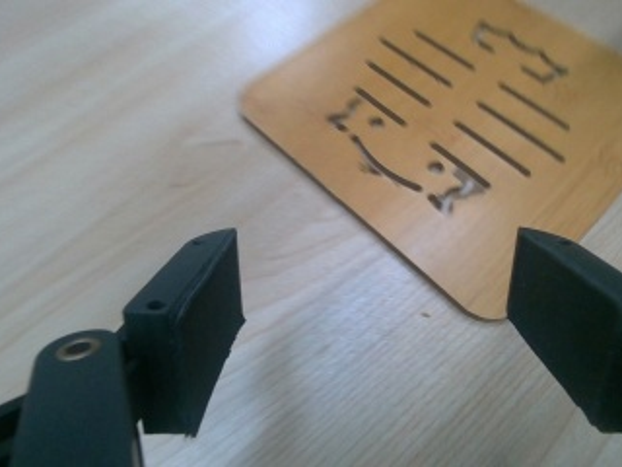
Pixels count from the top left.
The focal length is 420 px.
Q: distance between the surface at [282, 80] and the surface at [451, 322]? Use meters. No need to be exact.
Approximately 0.12 m.
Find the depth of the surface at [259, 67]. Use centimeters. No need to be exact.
Approximately 19 cm.
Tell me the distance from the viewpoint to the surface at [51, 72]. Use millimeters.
Approximately 200 mm.
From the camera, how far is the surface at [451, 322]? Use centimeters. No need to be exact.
Approximately 14 cm.
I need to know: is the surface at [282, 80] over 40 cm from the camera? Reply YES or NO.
NO.
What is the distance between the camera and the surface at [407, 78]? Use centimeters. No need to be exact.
Approximately 18 cm.
